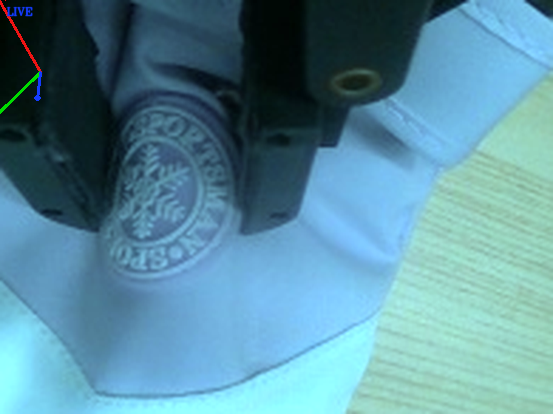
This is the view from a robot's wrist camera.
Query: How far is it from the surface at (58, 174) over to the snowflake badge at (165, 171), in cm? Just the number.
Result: 1.8
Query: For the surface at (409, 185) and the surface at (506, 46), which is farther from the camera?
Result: surface at (409, 185)
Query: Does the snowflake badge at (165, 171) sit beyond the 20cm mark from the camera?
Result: No
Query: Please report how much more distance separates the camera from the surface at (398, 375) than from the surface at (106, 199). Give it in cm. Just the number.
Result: 6.2
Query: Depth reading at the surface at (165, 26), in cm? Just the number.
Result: 9.1
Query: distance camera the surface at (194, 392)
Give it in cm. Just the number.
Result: 9.0
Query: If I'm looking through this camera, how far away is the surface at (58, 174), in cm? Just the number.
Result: 7.9
